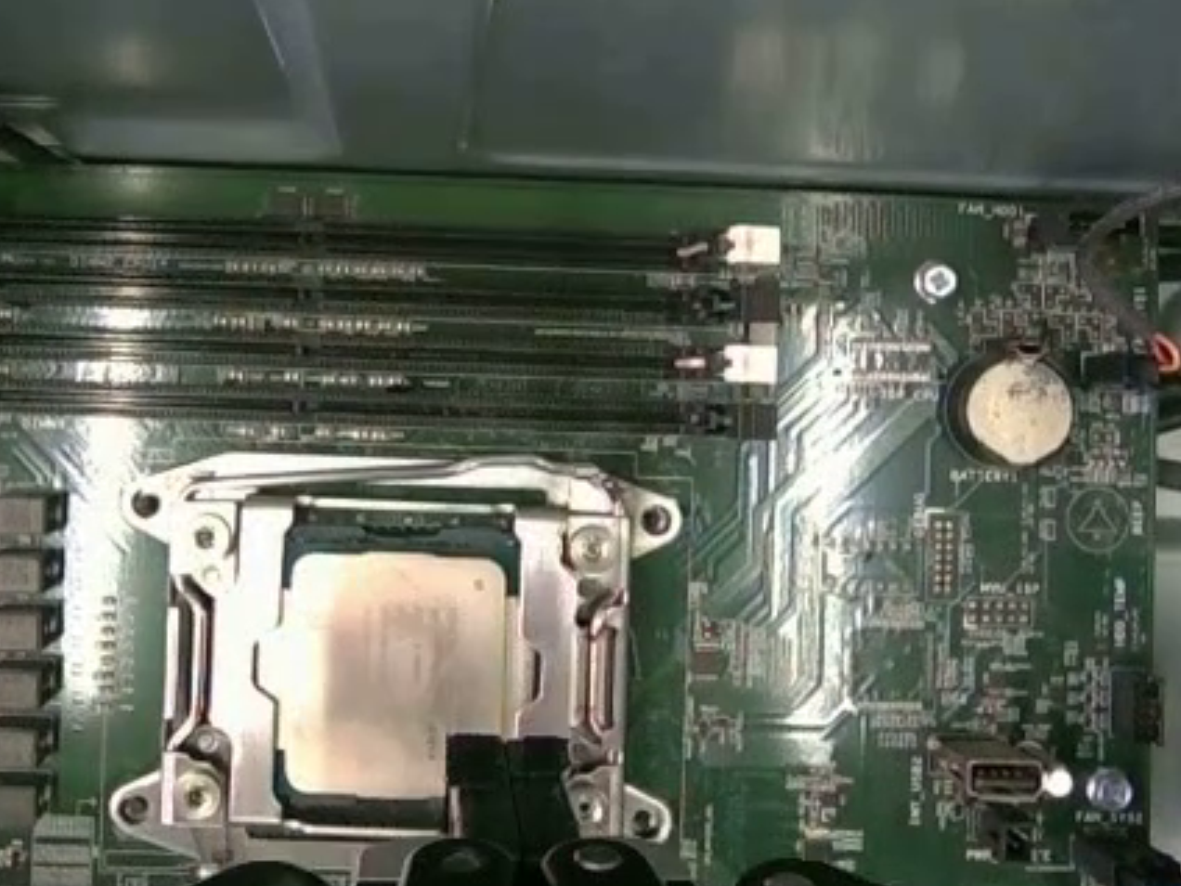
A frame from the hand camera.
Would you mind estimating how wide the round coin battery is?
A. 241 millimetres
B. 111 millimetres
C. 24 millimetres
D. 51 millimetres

C

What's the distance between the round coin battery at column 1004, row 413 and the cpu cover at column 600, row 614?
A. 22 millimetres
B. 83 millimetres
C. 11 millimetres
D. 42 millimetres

B

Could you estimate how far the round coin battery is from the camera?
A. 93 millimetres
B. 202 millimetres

B

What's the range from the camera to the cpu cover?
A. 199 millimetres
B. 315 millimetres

A

